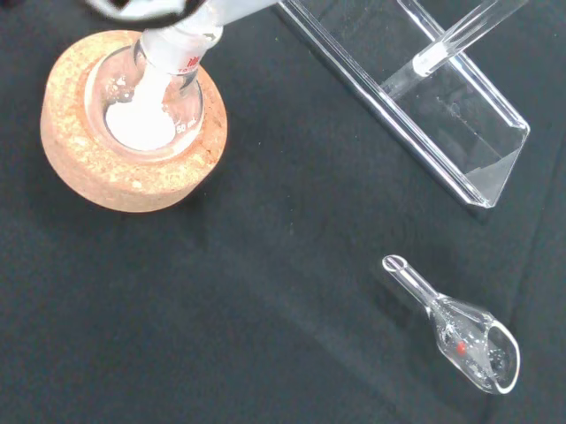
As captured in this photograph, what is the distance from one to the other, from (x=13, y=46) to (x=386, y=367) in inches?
9.63

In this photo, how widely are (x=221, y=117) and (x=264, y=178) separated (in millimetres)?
50

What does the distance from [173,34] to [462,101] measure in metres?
0.272

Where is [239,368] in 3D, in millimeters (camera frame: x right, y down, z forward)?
(-22, 74, 255)

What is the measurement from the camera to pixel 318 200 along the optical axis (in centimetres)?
30.7

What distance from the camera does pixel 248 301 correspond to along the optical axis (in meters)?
0.267

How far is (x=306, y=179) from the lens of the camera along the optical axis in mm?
308

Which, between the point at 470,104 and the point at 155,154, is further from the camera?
the point at 470,104

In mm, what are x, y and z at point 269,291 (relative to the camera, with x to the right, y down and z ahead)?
(-8, 40, 275)

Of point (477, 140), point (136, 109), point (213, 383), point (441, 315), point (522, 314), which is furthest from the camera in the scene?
point (477, 140)

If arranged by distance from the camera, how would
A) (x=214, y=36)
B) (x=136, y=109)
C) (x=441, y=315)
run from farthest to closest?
(x=441, y=315)
(x=136, y=109)
(x=214, y=36)

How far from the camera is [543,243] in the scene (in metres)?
0.395

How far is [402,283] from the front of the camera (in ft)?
1.024

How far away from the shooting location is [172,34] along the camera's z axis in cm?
18.2

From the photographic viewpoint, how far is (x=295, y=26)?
33.9 centimetres

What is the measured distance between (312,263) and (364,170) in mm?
74

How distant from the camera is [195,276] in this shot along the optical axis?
10.16 inches

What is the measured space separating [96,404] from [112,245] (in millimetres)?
67

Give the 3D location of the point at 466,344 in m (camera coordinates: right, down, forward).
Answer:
(0.102, 0.074, 0.306)

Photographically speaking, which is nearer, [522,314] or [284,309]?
[284,309]

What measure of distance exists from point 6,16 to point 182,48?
11.9 cm

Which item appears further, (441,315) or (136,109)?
(441,315)

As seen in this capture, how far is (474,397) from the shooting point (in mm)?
319
